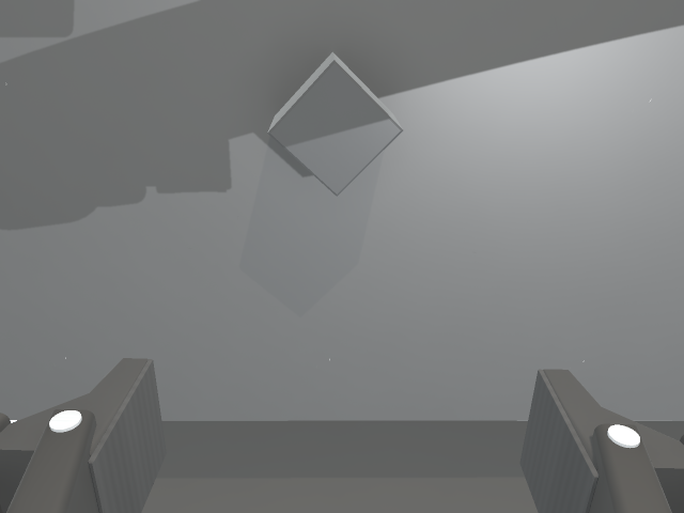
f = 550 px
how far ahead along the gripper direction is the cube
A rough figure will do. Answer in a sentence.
In the pointing direction, the distance still to close between the jaws and the cube is 21 cm.

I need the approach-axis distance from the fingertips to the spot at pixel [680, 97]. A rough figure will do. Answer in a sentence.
The approach-axis offset between the TCP and the spot at pixel [680, 97] is 27 cm.

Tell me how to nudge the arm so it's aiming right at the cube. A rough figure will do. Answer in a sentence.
To point right at the cube, I need to shift 1 cm left and 2 cm up.

